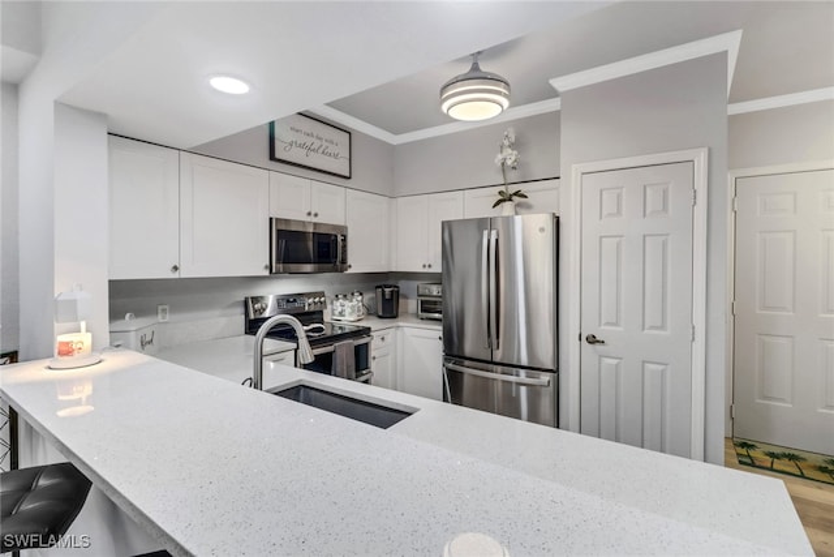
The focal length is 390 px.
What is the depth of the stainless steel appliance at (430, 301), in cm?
374.5
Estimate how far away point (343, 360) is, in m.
2.867
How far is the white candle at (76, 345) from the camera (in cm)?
156.4
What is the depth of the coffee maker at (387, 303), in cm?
373.8
